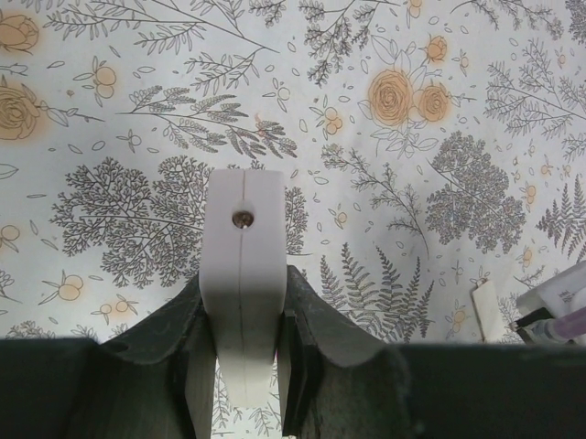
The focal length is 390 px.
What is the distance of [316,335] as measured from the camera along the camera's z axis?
0.275 feet

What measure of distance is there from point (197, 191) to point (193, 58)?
0.252 ft

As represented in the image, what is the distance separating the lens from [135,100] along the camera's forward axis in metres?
0.212

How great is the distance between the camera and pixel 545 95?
1.196 feet

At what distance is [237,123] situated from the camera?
0.241 meters

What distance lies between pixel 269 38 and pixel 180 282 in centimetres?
16.0

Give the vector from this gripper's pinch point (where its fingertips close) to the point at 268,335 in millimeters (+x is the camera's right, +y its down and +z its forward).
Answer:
(8, 13, -35)

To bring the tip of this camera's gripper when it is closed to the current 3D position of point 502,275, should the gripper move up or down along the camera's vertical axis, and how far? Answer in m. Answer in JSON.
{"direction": "down", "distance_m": 0.031}

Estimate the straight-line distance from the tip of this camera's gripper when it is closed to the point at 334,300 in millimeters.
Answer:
155

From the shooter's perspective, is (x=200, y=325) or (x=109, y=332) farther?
(x=109, y=332)

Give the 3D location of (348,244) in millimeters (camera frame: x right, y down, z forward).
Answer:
(39, 18, 290)

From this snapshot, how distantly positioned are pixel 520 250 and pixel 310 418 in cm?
37.0

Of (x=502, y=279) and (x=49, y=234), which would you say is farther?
(x=502, y=279)

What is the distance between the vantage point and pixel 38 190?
19.6 cm

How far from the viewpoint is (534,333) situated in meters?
0.215

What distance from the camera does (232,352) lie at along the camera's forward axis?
0.403ft

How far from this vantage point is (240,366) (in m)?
0.134

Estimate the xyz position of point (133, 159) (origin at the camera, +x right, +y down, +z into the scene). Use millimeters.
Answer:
(-91, -34, 216)

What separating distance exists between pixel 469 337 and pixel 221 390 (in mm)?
231

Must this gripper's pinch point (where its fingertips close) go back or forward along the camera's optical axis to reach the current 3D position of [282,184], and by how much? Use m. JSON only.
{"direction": "back", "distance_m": 0.045}

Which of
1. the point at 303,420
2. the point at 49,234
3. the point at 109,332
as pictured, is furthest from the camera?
the point at 109,332

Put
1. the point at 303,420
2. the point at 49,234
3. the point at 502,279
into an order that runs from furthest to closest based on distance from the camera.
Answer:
the point at 502,279 > the point at 49,234 > the point at 303,420

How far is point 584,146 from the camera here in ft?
1.312

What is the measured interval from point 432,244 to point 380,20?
174 millimetres

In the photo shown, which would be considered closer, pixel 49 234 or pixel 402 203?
pixel 49 234

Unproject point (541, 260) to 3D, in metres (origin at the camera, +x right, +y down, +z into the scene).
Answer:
(0.236, 0.039, 0.395)

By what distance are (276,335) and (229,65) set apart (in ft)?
0.581
